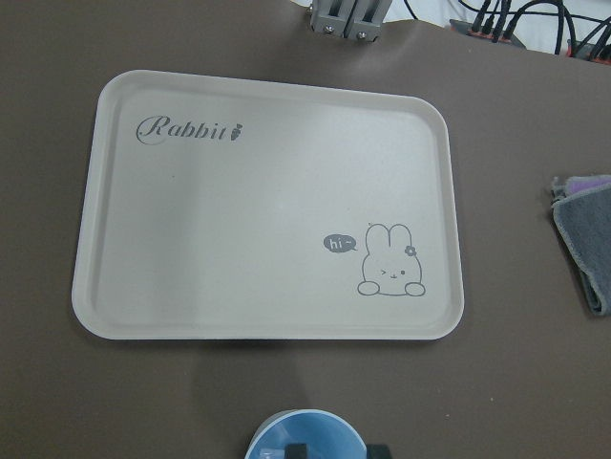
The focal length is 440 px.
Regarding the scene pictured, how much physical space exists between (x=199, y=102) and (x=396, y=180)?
187 millimetres

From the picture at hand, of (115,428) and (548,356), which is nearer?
(115,428)

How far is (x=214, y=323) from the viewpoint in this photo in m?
0.34

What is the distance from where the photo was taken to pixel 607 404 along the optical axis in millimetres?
383

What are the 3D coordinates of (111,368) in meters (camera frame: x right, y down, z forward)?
(-0.140, 0.098, 0.319)

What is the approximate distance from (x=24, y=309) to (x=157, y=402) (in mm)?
116

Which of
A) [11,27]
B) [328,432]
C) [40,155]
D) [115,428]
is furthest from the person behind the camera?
[11,27]

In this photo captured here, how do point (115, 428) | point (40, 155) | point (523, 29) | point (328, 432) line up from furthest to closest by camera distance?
point (523, 29), point (40, 155), point (115, 428), point (328, 432)

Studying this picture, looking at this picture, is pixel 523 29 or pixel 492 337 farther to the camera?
pixel 523 29

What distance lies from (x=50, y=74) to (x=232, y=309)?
0.25 meters

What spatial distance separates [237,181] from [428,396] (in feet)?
0.77

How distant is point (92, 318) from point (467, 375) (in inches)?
11.68

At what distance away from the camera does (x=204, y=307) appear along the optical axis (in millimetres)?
341

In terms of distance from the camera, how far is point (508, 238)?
0.41 metres

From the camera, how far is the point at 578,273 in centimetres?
41.2

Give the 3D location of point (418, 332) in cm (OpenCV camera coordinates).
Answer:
(9.2, 8.2, 36.4)

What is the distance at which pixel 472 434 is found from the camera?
354mm

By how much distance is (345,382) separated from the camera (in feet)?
1.14

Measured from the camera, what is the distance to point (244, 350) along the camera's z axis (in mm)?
339

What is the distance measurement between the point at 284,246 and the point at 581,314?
0.910ft

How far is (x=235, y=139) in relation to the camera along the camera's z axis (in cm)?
38.3

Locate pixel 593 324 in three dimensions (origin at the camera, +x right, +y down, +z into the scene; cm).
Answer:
(26.1, 8.4, 40.1)

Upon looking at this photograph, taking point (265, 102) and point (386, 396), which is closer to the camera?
point (386, 396)
